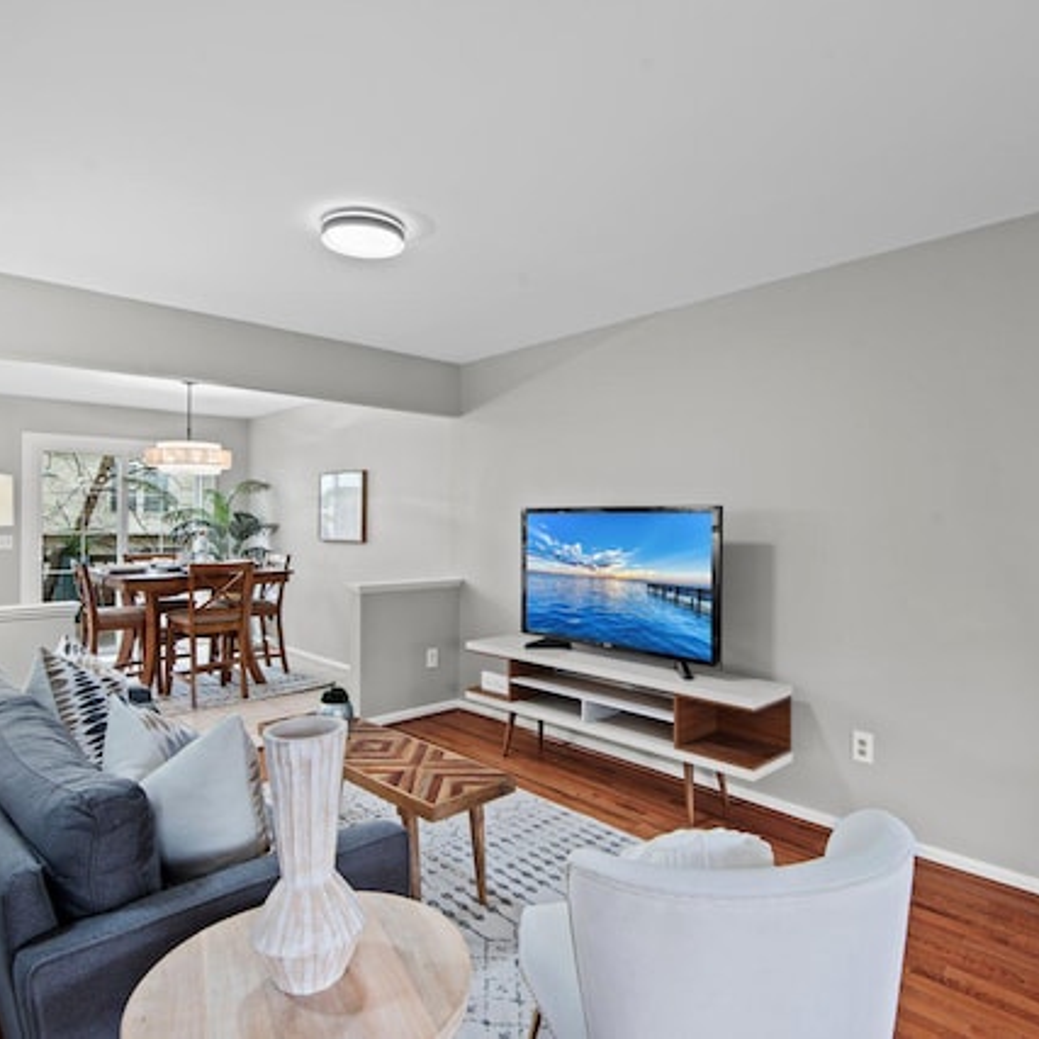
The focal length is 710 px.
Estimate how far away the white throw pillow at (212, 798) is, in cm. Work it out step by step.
Opposite edges: (216, 721), (252, 858)
Actual size ≈ 30.1 cm
Size in pixels = √((252 − 216)² + (858 − 721)²) = 142 px
Depth = focal length × actual size / size in pixels = 710 × 30.1 / 142 = 150.5 cm
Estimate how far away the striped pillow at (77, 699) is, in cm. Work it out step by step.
Opposite edges: (34, 665), (125, 698)
Actual size ≈ 28.1 cm
Size in pixels = √((125 − 34)² + (698 − 665)²) = 97 px
Depth = focal length × actual size / size in pixels = 710 × 28.1 / 97 = 205.7 cm
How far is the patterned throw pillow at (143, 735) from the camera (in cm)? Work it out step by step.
Opposite edges: (108, 709), (196, 737)
Actual size ≈ 22.4 cm
Size in pixels = √((196 − 108)² + (737 − 709)²) = 92 px
Depth = focal length × actual size / size in pixels = 710 × 22.4 / 92 = 172.9 cm
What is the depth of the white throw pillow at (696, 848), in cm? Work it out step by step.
Opposite edges: (619, 854), (773, 854)
Actual size ≈ 27.6 cm
Size in pixels = 773 − 619 = 154 px
Depth = focal length × actual size / size in pixels = 710 × 27.6 / 154 = 127.2 cm
